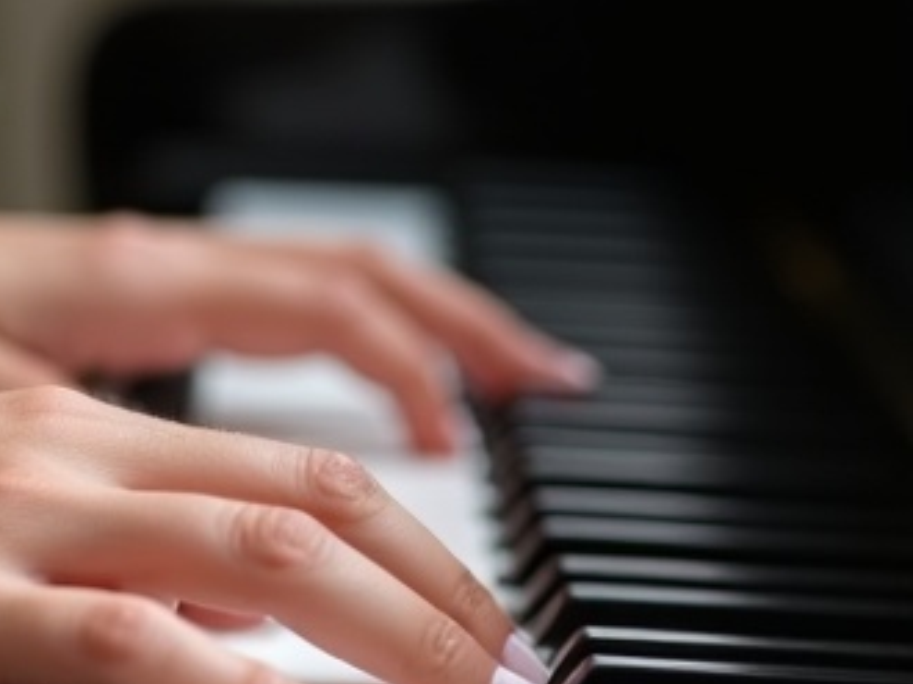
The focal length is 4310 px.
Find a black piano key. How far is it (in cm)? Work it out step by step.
Pixel: (706, 474)
Edges: (496, 469), (906, 480)
Apparent size = sqrt((906 - 496)**2 + (480 - 469)**2) = 410 px
Actual size ~ 9.4 cm
Distance from the camera = focal length * actual size / apparent size = 4310 * 9.4 / 410 = 98.8 cm
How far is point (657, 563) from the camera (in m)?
0.892
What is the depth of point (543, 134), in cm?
135.8
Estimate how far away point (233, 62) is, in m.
1.349
